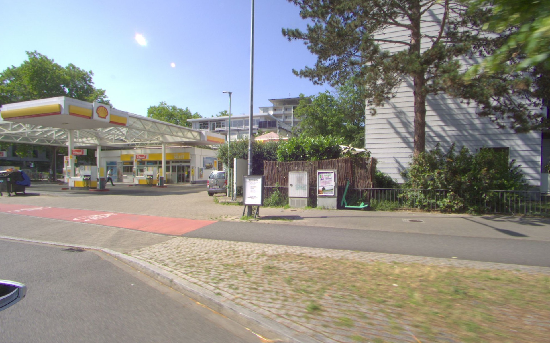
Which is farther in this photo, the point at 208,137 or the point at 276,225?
the point at 208,137

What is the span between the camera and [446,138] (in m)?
14.6

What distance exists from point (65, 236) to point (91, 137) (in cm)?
3738

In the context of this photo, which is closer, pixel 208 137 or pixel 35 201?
pixel 35 201

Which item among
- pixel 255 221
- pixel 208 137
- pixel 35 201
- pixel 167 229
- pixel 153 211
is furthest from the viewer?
pixel 208 137

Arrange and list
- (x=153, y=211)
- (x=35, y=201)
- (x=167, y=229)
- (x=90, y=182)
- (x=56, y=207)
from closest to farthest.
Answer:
(x=167, y=229) → (x=153, y=211) → (x=56, y=207) → (x=35, y=201) → (x=90, y=182)

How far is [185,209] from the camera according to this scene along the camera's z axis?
11308 mm

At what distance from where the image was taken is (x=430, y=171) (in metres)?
10.4

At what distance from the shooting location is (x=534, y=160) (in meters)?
13.3

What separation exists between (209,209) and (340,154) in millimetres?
5990

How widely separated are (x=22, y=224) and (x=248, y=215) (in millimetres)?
6946

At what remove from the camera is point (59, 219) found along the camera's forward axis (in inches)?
365

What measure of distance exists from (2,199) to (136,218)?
36.6 feet

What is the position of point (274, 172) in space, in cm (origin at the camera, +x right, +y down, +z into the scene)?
(-3, -16, 1190)

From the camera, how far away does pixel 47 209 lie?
11.7 metres

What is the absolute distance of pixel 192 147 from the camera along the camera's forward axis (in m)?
38.6

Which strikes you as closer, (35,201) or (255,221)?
(255,221)

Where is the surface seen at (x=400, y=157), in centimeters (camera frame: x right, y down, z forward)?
(683, -102, 1542)

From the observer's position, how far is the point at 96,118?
1942 centimetres

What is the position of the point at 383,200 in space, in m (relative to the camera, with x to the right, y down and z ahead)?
(4.10, 0.86, 10.64)

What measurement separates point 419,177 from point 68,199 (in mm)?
16675

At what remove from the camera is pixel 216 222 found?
8.51m

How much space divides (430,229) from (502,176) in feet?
17.2
